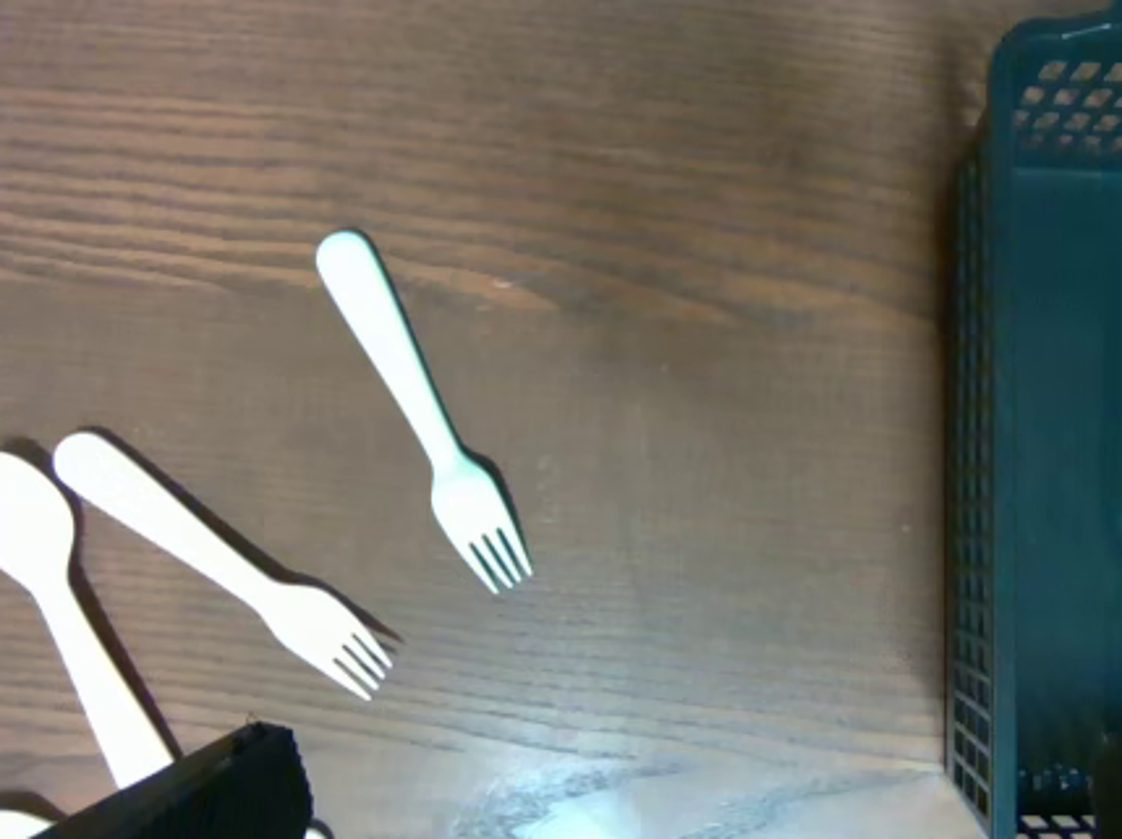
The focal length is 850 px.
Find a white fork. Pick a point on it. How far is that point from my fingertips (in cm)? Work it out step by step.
Where the fingertips would meet: pixel (680, 772), depth ≈ 9.5 cm
White fork: pixel (469, 508), depth ≈ 33.9 cm
Forward = object depth - fingertip depth = 33.9 - 9.5 = 24.4 cm
Right of the fingertips ≈ -8.7 cm
Down from the fingertips ≈ -1.9 cm
Total distance = √(forward² + right² + down²) = √(24.4² + (-8.7)² + (-1.9)²) = 26.0 cm
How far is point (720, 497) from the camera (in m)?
0.350
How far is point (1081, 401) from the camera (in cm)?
35.5
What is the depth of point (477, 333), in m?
0.350
